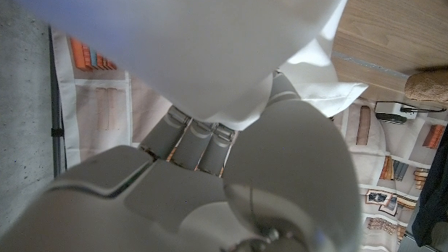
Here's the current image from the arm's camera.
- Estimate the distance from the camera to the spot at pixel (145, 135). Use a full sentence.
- The estimated depth of the spot at pixel (145, 135) from the camera is 58.4 cm.
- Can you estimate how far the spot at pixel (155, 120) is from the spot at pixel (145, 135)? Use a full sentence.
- In the real scene, the spot at pixel (145, 135) and the spot at pixel (155, 120) are separated by 6.1 cm, point to point.
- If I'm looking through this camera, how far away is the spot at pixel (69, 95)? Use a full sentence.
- The photo places the spot at pixel (69, 95) at a depth of 53.3 cm.
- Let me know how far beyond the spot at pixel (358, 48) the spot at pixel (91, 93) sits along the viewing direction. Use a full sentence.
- The distance from the camera to the spot at pixel (91, 93) exceeds that to the spot at pixel (358, 48) by 21.5 cm.
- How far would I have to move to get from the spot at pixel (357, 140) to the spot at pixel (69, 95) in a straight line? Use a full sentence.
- A string stretched from the spot at pixel (357, 140) to the spot at pixel (69, 95) would measure 111.0 cm.
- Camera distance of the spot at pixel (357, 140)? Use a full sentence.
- From the viewpoint of this photo, the spot at pixel (357, 140) is 70.6 cm away.
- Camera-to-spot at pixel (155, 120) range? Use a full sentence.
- The range from the camera to the spot at pixel (155, 120) is 58.2 cm.
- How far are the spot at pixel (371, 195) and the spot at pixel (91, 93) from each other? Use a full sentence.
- The actual distance between the spot at pixel (371, 195) and the spot at pixel (91, 93) is close to 121.3 cm.
